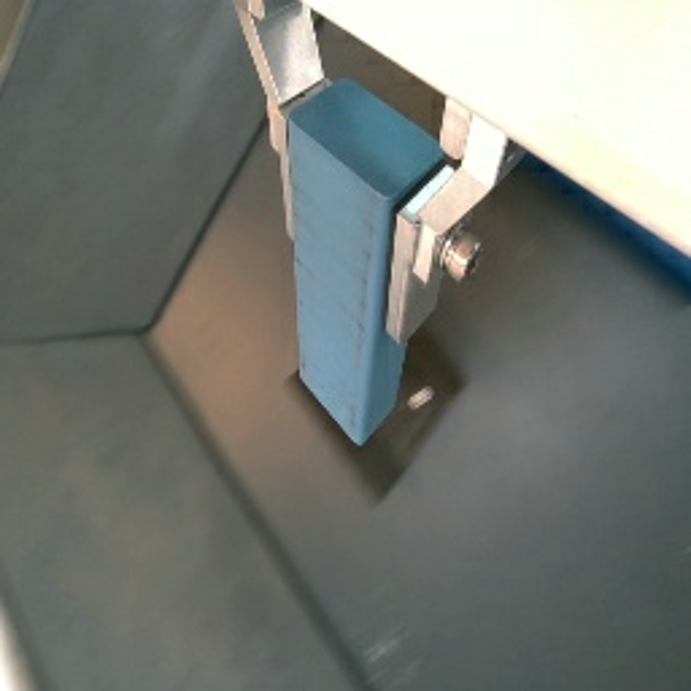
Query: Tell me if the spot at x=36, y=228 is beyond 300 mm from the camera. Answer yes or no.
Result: Yes
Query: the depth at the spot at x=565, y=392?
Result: Around 347 mm.
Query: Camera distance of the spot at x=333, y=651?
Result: The depth is 404 mm.
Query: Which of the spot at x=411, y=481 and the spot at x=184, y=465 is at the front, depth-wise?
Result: That's the spot at x=411, y=481.
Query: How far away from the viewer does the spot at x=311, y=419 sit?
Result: 430 mm.
